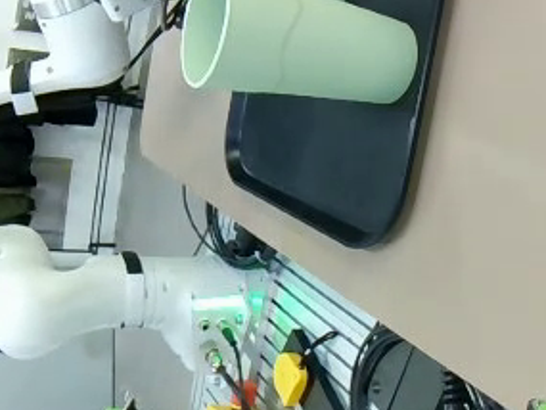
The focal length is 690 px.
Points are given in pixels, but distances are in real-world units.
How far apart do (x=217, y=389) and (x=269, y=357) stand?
0.371 ft

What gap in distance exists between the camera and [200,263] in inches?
41.20

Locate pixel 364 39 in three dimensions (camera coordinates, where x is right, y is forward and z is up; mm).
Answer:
(64, 481, 118)

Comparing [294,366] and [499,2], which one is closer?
[499,2]

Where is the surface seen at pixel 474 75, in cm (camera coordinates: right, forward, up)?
(13.5, 45.2, 8.8)

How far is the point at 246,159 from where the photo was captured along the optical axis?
76.2 centimetres

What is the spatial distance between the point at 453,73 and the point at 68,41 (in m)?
0.51

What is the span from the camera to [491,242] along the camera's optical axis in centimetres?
42.6

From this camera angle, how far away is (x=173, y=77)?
3.352 ft

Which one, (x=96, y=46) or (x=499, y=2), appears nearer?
(x=499, y=2)

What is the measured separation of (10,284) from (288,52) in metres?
0.61

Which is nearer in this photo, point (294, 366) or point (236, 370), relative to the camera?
point (294, 366)

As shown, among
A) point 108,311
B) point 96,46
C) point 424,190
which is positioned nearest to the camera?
point 424,190

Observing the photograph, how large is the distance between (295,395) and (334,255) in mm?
343

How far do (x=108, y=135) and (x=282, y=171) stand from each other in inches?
151.45

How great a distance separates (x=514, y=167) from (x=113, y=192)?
166.97 inches

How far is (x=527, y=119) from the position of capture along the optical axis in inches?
15.92

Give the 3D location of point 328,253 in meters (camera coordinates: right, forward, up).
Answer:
(0.048, 0.598, -0.042)

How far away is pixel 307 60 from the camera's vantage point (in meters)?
0.46

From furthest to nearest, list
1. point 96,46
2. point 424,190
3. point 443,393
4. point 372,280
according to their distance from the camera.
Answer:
point 96,46
point 443,393
point 372,280
point 424,190

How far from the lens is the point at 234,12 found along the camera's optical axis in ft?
1.39

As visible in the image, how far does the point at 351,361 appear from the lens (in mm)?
811

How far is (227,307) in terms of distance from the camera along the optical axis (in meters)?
1.02
